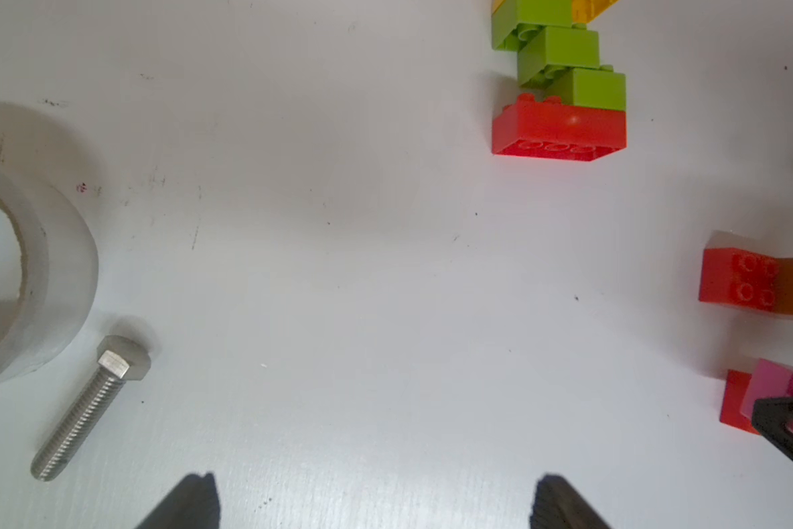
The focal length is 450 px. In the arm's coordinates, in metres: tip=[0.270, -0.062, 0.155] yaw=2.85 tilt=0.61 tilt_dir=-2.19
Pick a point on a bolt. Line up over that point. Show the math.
Bolt: pixel (124, 358)
Spot straight below the gripper: (314, 375)
Gap right in the picture ≈ -0.088 m
Gap up in the picture ≈ 0.013 m
Picture right, in the arm's axes = (cos(yaw), sin(yaw)) = (cos(2.85), sin(2.85)) = (-0.958, 0.287)
Picture up, in the arm's axes = (-sin(yaw), cos(yaw)) = (-0.287, -0.958)
Move = gap right × picture right + gap up × picture up = -0.088 × (-0.958, 0.287) + 0.013 × (-0.287, -0.958) = (0.081, -0.038) m
New position = tip + move = (0.270, -0.062) + (0.081, -0.038) = (0.351, -0.100) m
Length of the move = √(0.081² + (-0.038)²) = 0.089 m
Lined up before moving (within 0.02 m)? 0.089 ≥ 0.02, so no
